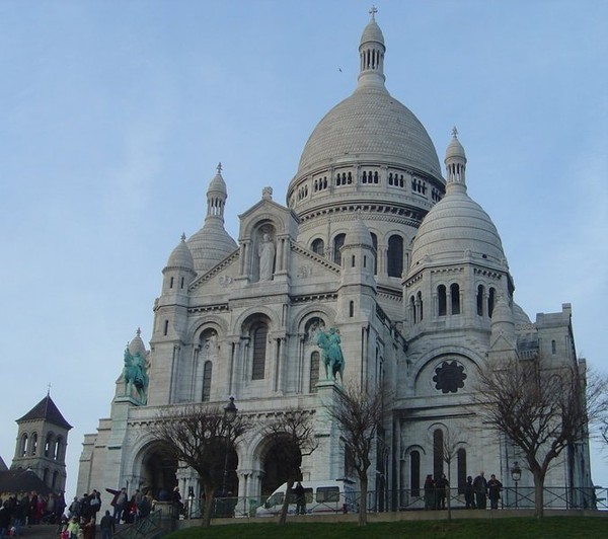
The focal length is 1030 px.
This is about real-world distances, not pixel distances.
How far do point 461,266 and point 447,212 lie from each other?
18.3 ft

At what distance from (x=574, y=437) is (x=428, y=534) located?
949 cm

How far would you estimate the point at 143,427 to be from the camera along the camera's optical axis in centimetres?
6062

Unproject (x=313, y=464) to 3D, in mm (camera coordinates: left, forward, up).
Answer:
(-510, 54438, -10325)

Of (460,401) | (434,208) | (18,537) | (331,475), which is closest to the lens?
(18,537)

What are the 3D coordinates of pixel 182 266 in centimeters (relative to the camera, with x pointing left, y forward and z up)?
(812, 6900, 17)

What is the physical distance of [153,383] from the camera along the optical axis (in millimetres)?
65938

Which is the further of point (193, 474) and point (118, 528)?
point (193, 474)

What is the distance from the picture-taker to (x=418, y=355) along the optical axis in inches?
2793

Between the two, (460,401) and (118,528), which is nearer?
(118,528)

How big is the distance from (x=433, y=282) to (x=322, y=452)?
2177 centimetres

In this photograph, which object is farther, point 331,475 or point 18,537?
point 331,475

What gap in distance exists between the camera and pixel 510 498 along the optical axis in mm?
53438

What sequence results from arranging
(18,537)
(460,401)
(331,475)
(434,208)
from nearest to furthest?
(18,537), (331,475), (460,401), (434,208)

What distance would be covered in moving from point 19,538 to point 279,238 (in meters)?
29.3

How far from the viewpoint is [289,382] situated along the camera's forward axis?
62750 mm

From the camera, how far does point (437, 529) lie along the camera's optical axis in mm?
38250

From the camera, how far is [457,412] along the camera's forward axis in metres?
64.8

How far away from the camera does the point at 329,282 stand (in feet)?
212

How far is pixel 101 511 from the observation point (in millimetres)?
58375

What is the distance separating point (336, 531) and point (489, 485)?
8515 mm

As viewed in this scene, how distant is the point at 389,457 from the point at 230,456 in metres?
12.4

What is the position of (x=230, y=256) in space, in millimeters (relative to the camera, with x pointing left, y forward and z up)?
(4893, 68500, 844)
